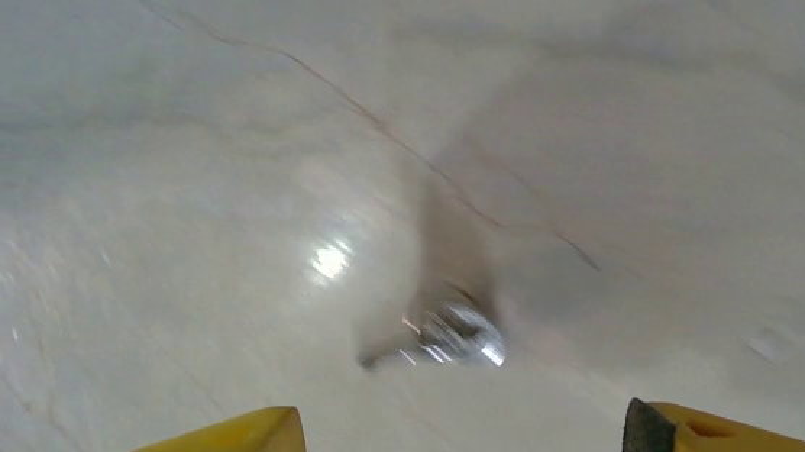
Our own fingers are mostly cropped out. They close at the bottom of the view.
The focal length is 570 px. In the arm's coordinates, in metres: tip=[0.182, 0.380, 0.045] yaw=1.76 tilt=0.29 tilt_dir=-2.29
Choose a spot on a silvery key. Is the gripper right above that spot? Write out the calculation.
Silvery key: pixel (452, 333)
Going straight down, the gripper lands at: (492, 348)
Error right in the image ≈ -0.009 m
Error up in the image ≈ 0.003 m
Image right, in the arm's axes = (cos(yaw), sin(yaw)) = (cos(1.76), sin(1.76)) = (-0.188, 0.982)
Image up, in the arm's axes = (-sin(yaw), cos(yaw)) = (-0.982, -0.188)
Move = error right × image right + error up × image up = -0.009 × (-0.188, 0.982) + 0.003 × (-0.982, -0.188) = (-0.001, -0.009) m
Goal = tip + move = (0.182, 0.380) + (-0.001, -0.009) = (0.181, 0.371) m
Distance to move = √((-0.001)² + (-0.009)²) = 0.009 m
Lined up (within 0.02 m)? 0.009 < 0.02, so yes
